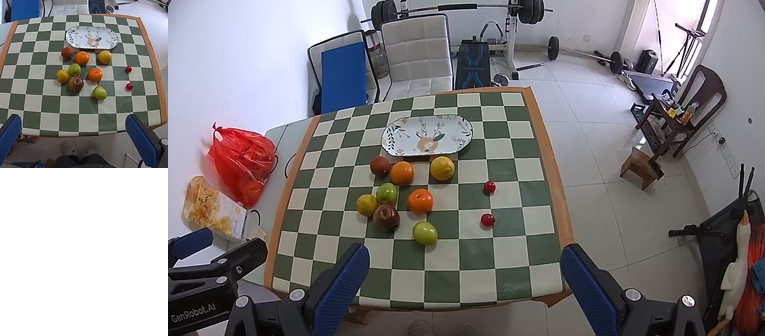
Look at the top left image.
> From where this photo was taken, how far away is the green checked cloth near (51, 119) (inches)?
roughly 19.3 in
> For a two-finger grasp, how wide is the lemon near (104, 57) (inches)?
roughly 2.5 in
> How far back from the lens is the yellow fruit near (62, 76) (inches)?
roughly 21.0 in
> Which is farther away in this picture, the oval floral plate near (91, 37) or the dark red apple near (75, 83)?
the oval floral plate
